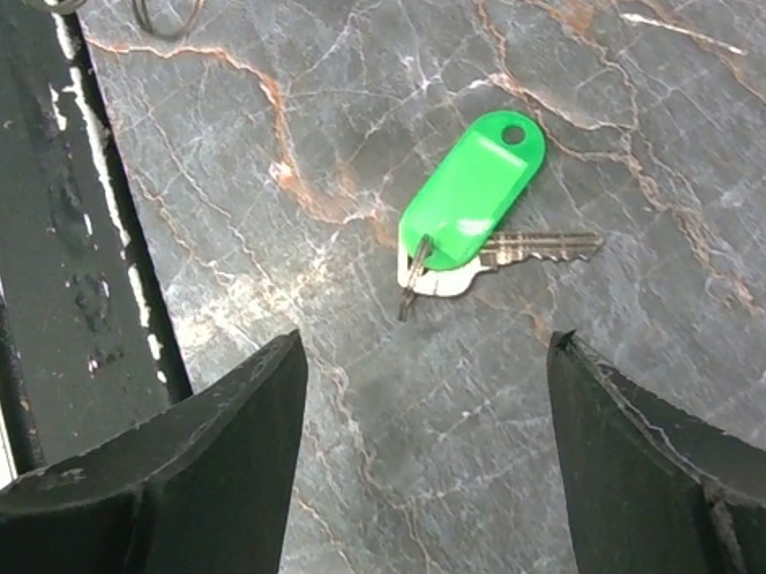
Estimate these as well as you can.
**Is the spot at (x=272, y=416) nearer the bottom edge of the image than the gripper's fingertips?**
Yes.

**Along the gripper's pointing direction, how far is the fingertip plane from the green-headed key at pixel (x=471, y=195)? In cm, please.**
4.7 cm.

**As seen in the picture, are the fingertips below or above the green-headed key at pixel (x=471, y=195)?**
Below.

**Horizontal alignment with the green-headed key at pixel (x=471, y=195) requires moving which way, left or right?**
Right.

